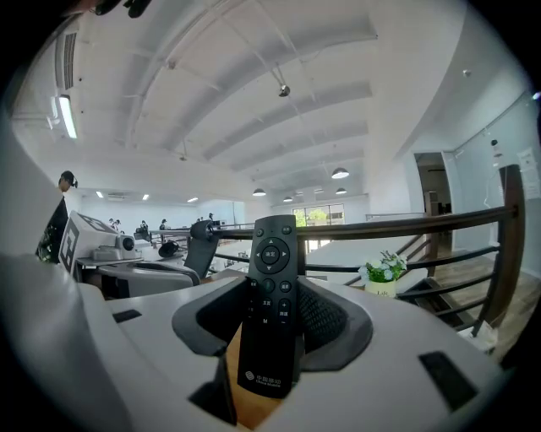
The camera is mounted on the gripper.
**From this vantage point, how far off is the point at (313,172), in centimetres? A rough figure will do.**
496 cm

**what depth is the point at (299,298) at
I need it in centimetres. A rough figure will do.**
9 cm

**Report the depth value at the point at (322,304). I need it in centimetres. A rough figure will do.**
7 cm

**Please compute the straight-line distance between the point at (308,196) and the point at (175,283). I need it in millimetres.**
5880 mm

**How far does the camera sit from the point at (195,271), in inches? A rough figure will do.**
33 in

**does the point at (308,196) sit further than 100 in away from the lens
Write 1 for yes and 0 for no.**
1

